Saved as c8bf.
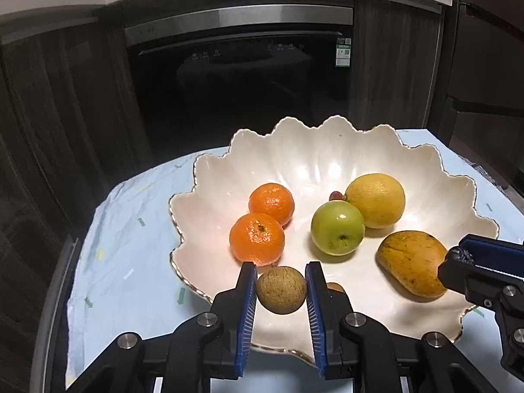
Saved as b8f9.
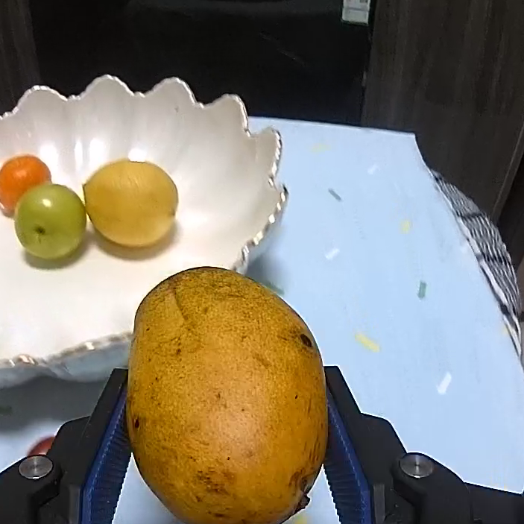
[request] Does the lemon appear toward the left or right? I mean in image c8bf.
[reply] Right.
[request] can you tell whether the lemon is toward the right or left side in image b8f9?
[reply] Left.
